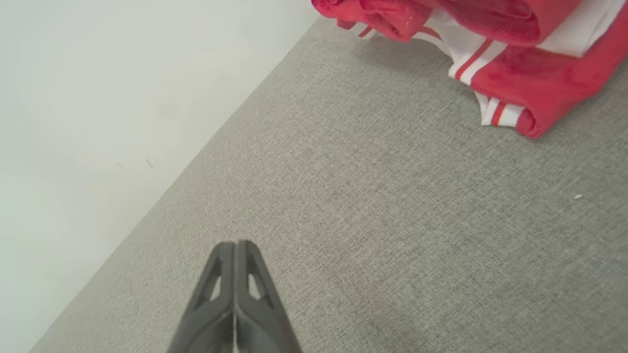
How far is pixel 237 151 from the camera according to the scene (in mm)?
359

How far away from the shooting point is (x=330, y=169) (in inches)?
9.54

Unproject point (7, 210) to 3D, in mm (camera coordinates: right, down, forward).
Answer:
(-502, 47, 533)

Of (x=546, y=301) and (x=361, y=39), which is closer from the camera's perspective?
(x=546, y=301)

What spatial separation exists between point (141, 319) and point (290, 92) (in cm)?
24.2

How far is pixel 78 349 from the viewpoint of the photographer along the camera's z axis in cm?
32.1

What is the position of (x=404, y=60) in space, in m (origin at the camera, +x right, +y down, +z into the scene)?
(0.056, -0.073, 0.267)

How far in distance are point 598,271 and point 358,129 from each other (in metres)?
0.147

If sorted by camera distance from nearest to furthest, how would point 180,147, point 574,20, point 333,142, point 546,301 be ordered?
point 546,301
point 574,20
point 333,142
point 180,147

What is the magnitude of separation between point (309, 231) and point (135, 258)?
248 mm

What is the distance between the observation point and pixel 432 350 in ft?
0.474

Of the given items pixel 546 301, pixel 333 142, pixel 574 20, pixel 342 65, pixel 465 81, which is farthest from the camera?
pixel 342 65

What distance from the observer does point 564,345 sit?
126mm

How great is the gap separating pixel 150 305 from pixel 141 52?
400mm

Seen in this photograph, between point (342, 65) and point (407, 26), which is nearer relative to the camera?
point (407, 26)

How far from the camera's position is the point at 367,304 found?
0.170 m

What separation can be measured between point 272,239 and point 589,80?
167mm

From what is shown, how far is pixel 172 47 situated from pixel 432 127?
18.04 inches

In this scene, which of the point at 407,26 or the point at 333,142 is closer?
the point at 407,26

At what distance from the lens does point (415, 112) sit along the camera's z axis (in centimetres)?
22.8

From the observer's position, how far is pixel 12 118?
1.630ft

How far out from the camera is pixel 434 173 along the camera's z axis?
0.194 metres

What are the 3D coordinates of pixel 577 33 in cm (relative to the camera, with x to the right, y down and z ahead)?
(9.9, -5.3, 16.7)
